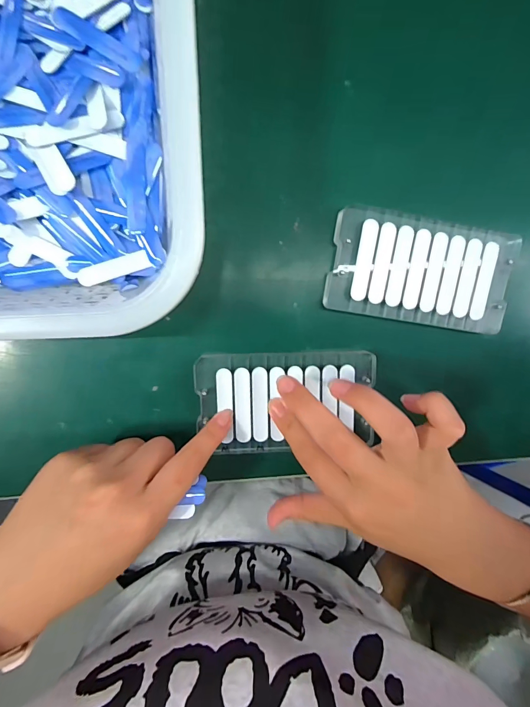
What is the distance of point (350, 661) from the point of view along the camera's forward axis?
209mm

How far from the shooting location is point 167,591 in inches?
11.33

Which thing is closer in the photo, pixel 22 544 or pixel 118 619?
pixel 22 544

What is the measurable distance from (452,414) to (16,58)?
0.303m

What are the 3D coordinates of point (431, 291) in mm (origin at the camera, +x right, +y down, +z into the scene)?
(112, -42, 236)

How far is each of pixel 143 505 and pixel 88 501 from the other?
0.028 metres

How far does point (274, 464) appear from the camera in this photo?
0.845ft

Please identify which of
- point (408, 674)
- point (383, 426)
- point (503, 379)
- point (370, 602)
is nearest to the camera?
point (383, 426)

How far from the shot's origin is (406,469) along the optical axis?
0.627ft

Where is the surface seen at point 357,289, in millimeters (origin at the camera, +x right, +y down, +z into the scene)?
(62, -43, 233)

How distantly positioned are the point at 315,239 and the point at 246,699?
271 mm

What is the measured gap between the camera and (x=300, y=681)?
0.193 meters

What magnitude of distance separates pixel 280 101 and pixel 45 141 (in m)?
0.142

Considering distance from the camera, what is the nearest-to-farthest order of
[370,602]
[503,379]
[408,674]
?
[408,674] → [503,379] → [370,602]

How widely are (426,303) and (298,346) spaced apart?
9.1 centimetres

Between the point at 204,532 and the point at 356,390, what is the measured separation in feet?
0.742

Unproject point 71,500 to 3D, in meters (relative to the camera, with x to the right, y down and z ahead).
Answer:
(-0.104, 0.079, 0.188)

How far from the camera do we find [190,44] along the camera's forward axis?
14.4cm

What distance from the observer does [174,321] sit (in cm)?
23.9

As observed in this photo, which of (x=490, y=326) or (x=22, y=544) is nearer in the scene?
(x=22, y=544)

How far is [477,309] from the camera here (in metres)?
0.240

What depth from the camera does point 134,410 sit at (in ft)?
0.815

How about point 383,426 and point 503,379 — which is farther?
point 503,379
